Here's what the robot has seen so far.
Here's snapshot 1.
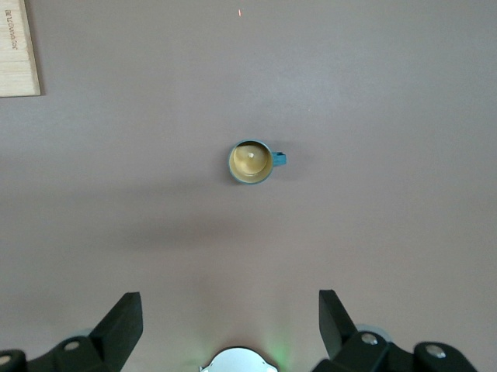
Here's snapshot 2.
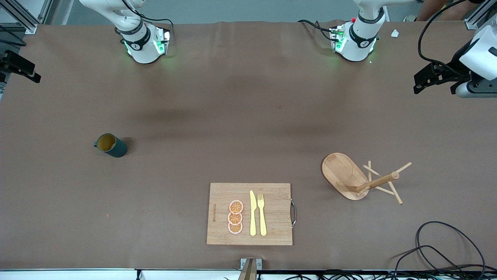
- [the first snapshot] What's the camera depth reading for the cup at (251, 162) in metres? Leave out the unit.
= 0.621
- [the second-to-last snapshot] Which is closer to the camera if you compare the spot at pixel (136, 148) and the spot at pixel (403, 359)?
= spot at pixel (403, 359)
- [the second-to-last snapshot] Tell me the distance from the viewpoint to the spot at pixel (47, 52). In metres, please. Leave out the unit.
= 0.595
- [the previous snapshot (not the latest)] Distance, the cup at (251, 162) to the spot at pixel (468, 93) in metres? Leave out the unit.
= 0.453
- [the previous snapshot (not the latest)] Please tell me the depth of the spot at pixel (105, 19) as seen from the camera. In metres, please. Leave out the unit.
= 0.581
